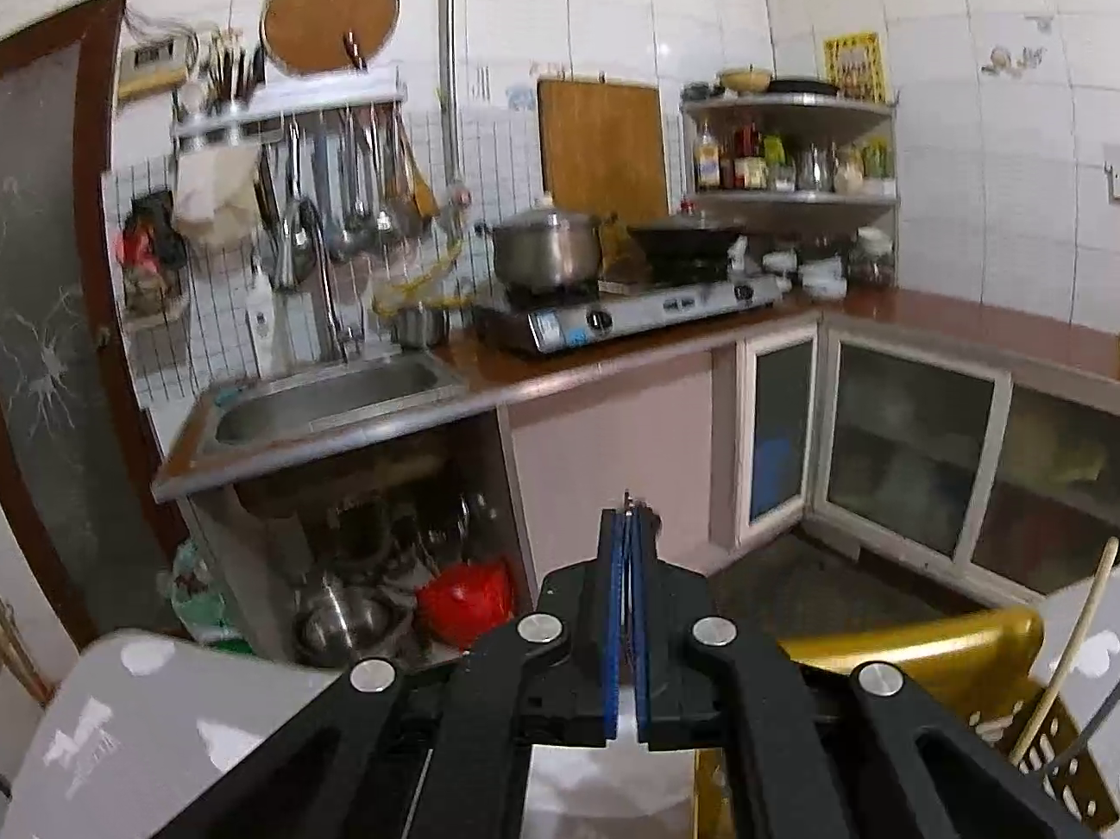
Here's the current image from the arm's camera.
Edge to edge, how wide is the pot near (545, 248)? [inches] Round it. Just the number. 9
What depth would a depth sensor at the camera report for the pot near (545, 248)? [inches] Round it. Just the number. 42
